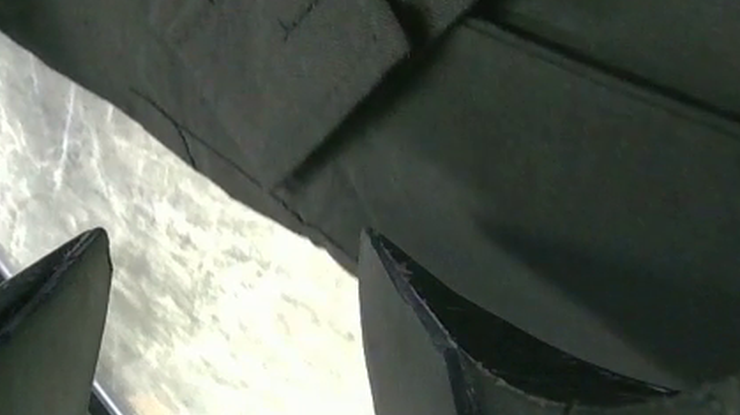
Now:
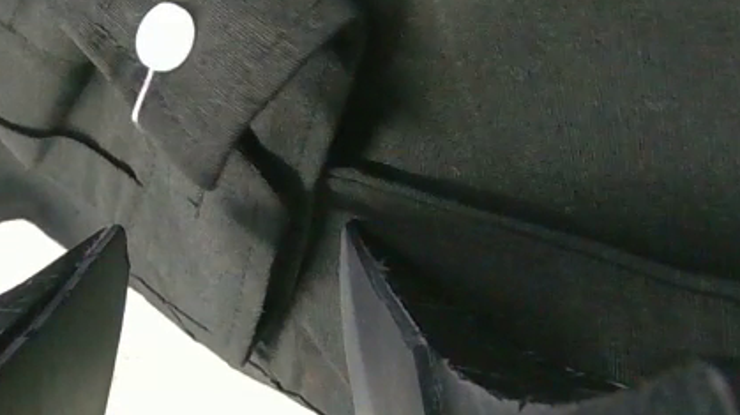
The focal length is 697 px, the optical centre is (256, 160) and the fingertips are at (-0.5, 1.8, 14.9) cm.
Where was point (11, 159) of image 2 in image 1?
out of view
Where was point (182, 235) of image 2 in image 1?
[250, 58]
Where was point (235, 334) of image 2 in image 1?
[277, 163]
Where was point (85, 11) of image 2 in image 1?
out of view
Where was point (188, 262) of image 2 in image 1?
[247, 84]
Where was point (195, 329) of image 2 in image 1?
[207, 157]
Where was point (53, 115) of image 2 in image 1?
out of view
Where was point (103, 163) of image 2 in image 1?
out of view
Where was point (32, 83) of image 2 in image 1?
out of view
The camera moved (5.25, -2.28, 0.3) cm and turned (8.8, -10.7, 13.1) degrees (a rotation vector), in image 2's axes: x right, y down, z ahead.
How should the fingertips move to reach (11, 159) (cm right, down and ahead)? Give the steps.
Same point in image 1: out of view, so can't triangulate
Depth by eye ≈ 29.8 cm
Right of the camera = (x - centre x) * depth / focal length = (11 - 256) * 29.8 / 697 = -10.5 cm
Down from the camera = (y - centre y) * depth / focal length = (159 - 160) * 29.8 / 697 = 0.0 cm
Offset = (right, down, depth) - fingertips = (-10.5, 0.0, 29.8) - (-0.5, 1.8, 14.9) = (-10.0, -1.8, 14.9) cm
If I closed now, would that point be between the fingertips? no
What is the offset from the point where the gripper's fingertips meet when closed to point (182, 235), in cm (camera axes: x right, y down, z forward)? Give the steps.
Same point in image 1: (250, 58)
Lens distortion: small
Without the rotation = (250, 58) rotated by (-8.8, 10.7, -13.1) degrees = (369, 154)
Shift in x = 369 - 182 = 187 px
Pixels from centre = 369 - 256 = 113 px
Depth = (focal length * move right - pixels from centre * move ahead) / shift = (697 * 5.25 - 113 * 0.3) / 187 = (3659.25 - 33.9) / 187 = 3625.35 / 187 = 19.4 cm
Right of the camera = (x - centre x) * depth / focal length = (182 - 256) * 19.4 / 697 = -2.1 cm
Down from the camera = (y - centre y) * depth / focal length = (235 - 160) * 19.4 / 697 = 2.1 cm
Offset = (right, down, depth) - fingertips = (-2.1, 2.1, 19.4) - (-0.5, 1.8, 14.9) = (-1.6, 0.3, 4.5) cm
If I closed now, would that point be between the fingertips? no
